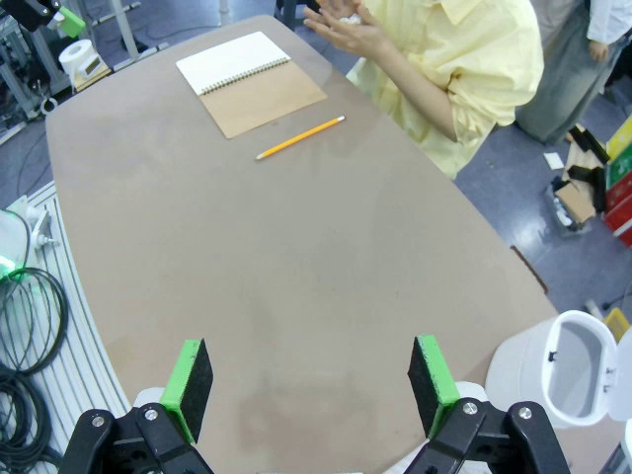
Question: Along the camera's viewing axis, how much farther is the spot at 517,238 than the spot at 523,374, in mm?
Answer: 1263 mm.

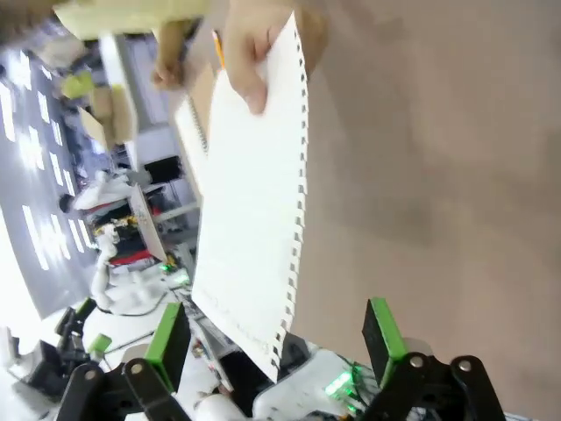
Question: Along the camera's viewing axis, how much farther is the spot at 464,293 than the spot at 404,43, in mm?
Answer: 32 mm.

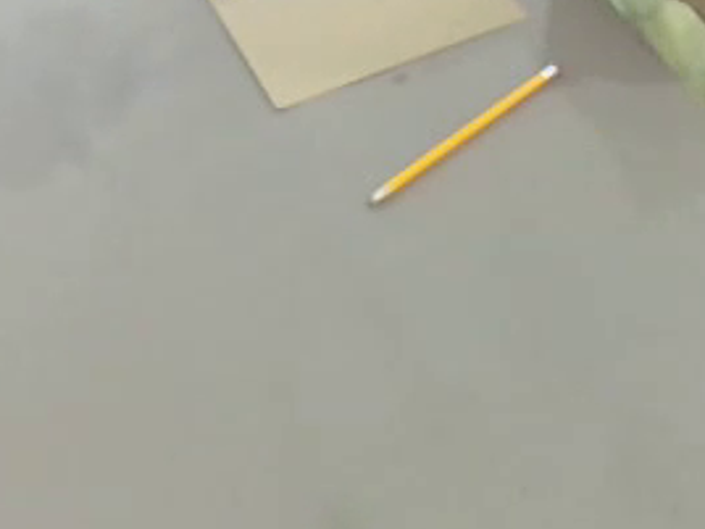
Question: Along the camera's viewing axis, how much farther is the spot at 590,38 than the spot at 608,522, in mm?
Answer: 190 mm.

